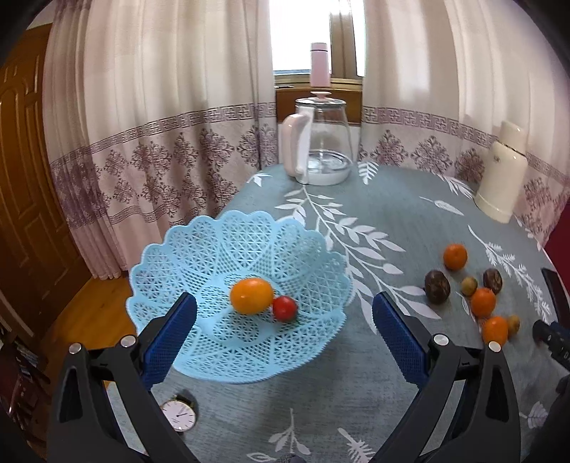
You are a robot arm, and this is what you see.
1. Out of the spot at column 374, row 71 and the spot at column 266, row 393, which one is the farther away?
The spot at column 374, row 71 is the farther one.
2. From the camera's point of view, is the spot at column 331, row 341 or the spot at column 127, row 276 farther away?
It's the spot at column 127, row 276.
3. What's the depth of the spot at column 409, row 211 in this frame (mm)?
371 millimetres from the camera.
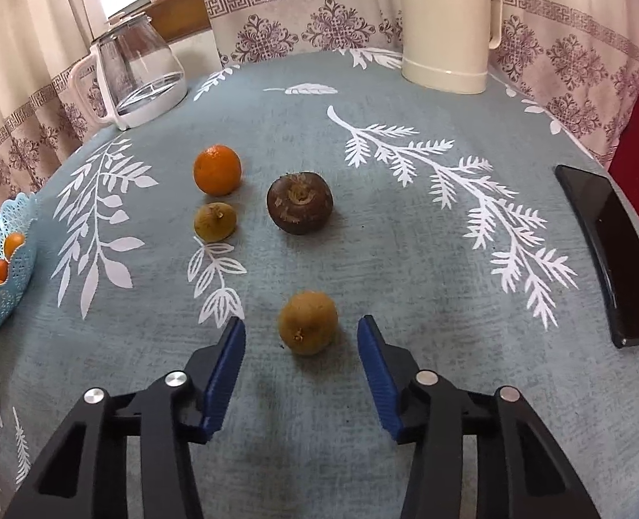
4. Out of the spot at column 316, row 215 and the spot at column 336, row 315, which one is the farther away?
The spot at column 316, row 215 is the farther one.
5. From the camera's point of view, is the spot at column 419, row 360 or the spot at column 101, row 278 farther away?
It's the spot at column 101, row 278.
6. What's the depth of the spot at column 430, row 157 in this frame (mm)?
209 millimetres from the camera.
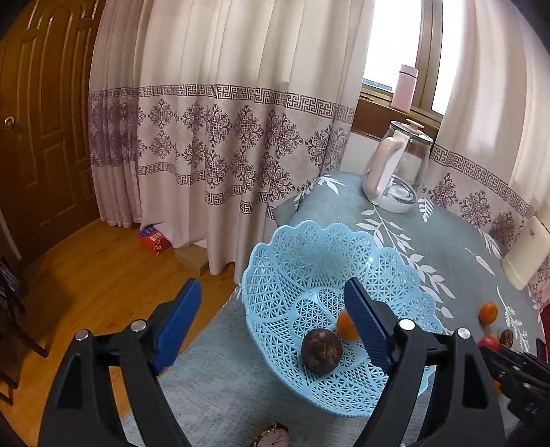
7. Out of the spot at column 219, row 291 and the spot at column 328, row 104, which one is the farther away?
The spot at column 219, row 291 is the farther one.
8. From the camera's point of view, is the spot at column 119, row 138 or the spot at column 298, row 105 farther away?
It's the spot at column 119, row 138.
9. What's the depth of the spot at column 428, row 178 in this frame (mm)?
524 millimetres from the camera.
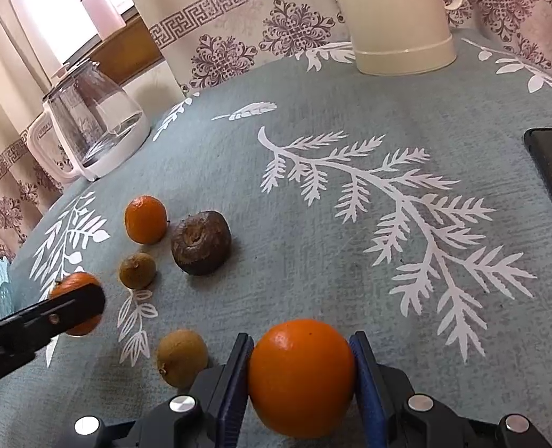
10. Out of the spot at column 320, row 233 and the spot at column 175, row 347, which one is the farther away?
The spot at column 320, row 233 is the farther one.
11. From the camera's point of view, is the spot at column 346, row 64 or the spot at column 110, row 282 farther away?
It's the spot at column 346, row 64.
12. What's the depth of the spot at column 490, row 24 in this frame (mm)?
398 millimetres from the camera.
